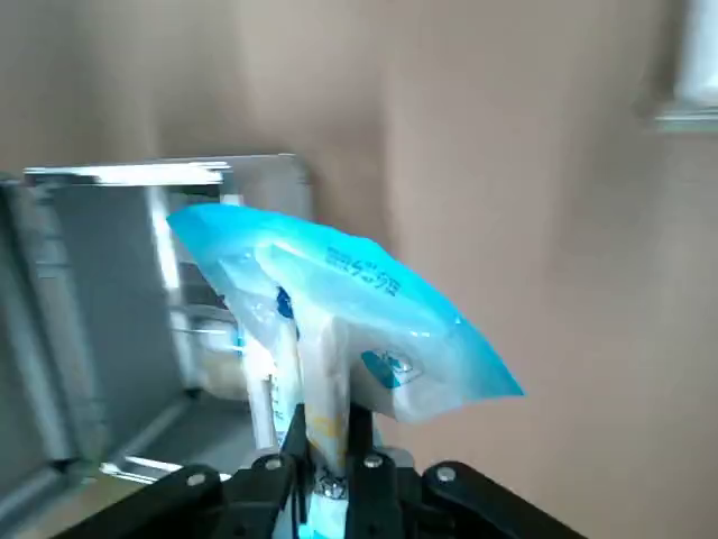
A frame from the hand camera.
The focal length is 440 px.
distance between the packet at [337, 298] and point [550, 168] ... 25.3 centimeters
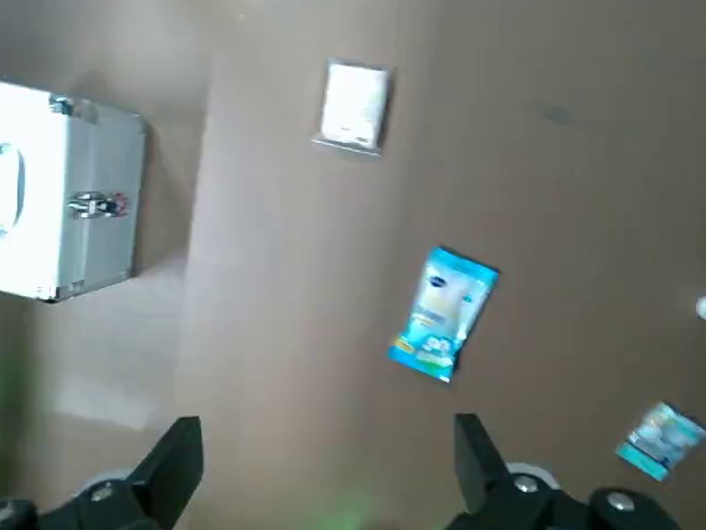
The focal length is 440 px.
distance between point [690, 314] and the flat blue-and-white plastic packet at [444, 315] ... 32.8 centimeters
